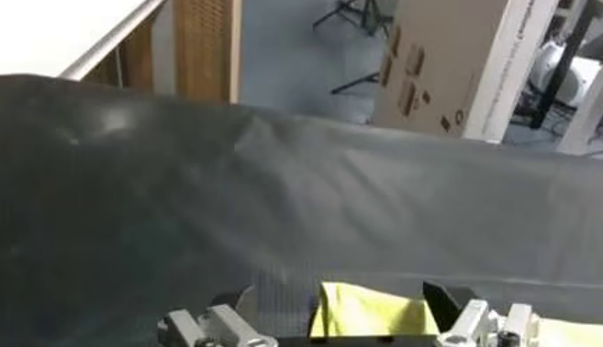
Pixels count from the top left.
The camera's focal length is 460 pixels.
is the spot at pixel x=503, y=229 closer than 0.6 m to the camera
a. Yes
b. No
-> a
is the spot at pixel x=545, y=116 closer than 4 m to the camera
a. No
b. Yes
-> b
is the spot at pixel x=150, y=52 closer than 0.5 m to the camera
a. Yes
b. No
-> b
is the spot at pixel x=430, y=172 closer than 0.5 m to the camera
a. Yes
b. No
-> a
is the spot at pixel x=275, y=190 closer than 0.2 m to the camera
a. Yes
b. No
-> b
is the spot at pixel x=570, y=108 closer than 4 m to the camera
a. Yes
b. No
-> a
